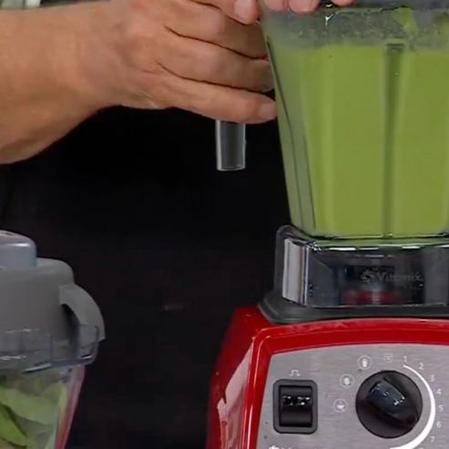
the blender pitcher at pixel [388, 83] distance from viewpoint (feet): 4.4
